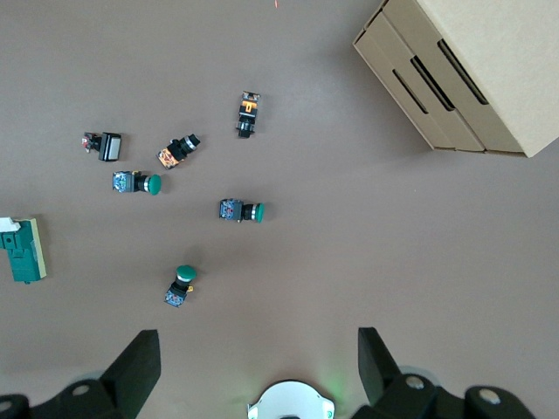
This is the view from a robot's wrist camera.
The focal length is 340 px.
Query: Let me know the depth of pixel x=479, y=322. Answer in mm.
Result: 700mm
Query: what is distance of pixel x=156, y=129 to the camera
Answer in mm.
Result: 616mm
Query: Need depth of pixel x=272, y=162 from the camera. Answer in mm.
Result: 629mm
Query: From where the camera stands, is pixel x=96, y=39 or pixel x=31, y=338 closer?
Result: pixel x=96, y=39
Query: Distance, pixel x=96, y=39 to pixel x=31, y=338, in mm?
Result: 617mm
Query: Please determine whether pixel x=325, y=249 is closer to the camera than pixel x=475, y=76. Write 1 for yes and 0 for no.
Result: 0
